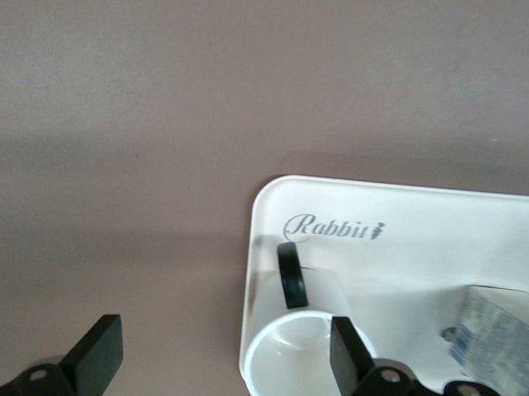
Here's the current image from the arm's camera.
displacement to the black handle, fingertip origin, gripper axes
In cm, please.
4.3 centimetres to the right / 0.1 centimetres up / 8.8 centimetres forward

